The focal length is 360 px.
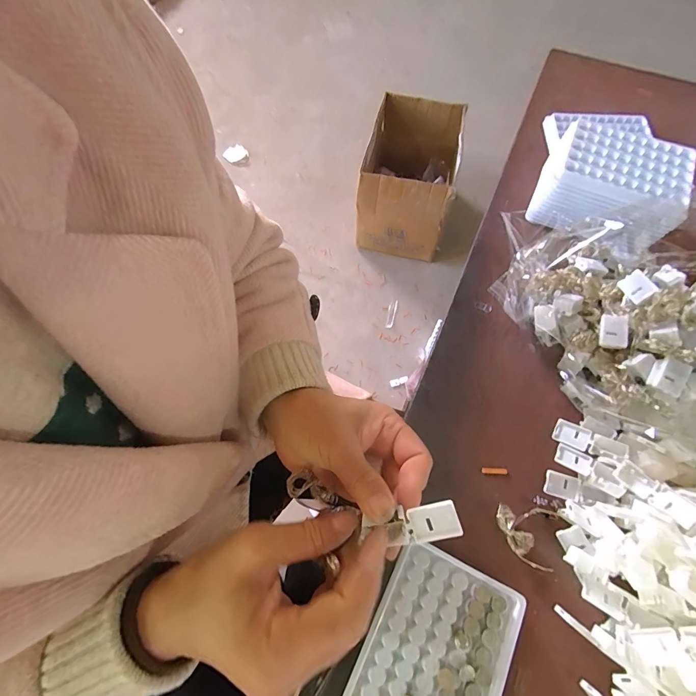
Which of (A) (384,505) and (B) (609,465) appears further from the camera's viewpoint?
(B) (609,465)

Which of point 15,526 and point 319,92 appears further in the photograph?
point 319,92

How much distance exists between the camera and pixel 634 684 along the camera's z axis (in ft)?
0.803

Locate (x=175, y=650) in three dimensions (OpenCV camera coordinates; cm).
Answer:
(-9.3, 16.3, 19.7)

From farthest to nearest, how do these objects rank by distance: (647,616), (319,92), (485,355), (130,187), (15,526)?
(319,92) > (485,355) > (647,616) > (130,187) > (15,526)

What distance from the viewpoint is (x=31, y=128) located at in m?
0.159

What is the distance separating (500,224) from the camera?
434 mm

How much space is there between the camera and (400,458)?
0.245 m

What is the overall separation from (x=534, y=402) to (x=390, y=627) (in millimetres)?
230

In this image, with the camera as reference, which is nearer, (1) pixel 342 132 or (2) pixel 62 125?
(2) pixel 62 125

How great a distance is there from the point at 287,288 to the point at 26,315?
20.3 centimetres

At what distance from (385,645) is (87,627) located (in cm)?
19.5

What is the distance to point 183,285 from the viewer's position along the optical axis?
221 mm

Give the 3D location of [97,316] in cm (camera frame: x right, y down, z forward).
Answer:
(-12.0, -1.5, 17.4)

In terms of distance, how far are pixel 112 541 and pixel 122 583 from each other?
4.3 cm

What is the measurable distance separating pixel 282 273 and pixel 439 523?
0.833 ft

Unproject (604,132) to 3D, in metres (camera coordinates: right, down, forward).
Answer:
(0.273, -0.230, 0.389)

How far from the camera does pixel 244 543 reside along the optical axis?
0.638 feet

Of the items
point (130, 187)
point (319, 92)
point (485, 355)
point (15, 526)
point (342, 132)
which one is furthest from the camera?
point (319, 92)

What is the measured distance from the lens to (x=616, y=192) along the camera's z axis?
1.198 ft

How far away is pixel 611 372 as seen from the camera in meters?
0.308

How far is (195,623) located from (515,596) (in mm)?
230

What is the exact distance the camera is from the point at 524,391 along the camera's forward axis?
359 mm
